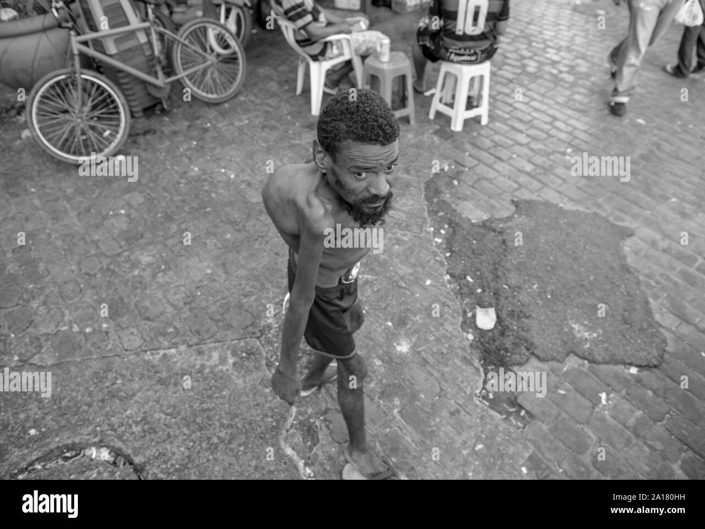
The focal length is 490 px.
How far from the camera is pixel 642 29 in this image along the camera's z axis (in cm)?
606

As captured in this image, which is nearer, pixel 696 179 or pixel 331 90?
pixel 696 179

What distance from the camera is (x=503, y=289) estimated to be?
421 cm

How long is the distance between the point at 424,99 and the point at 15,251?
512 cm

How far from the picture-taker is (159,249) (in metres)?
4.53

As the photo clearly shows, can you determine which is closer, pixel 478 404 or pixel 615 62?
pixel 478 404

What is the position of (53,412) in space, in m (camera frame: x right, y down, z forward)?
(-2.06, 1.02, 3.36)

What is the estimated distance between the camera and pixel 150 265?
4387 millimetres

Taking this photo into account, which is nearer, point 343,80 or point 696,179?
point 696,179

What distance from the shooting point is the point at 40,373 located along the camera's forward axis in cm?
359

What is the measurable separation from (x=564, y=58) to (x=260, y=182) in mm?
5418

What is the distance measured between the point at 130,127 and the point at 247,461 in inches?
181

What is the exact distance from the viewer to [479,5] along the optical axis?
203 inches

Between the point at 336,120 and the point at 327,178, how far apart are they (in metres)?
0.26

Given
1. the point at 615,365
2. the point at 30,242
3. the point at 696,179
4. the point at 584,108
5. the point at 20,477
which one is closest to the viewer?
the point at 20,477

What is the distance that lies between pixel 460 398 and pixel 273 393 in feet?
4.42

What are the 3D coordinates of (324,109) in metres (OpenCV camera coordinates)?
(-0.11, -0.61, 1.91)

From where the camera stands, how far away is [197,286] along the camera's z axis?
4.23m

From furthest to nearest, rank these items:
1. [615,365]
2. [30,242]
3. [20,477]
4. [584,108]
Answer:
[584,108], [30,242], [615,365], [20,477]

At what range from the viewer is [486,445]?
3244mm

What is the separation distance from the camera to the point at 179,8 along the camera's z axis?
264 inches

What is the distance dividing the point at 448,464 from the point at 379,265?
1.84 meters
